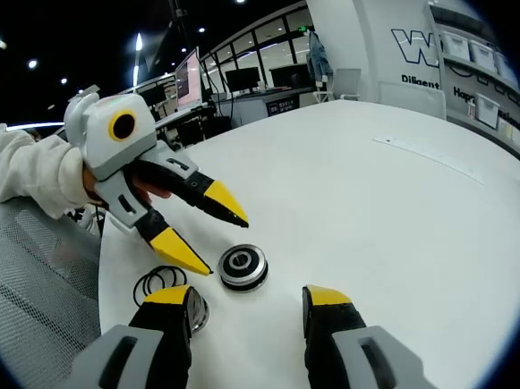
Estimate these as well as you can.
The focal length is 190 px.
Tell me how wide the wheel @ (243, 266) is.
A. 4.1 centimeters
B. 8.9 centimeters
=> A. 4.1 centimeters
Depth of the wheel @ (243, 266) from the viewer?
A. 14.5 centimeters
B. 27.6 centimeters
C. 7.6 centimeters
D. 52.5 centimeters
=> A. 14.5 centimeters
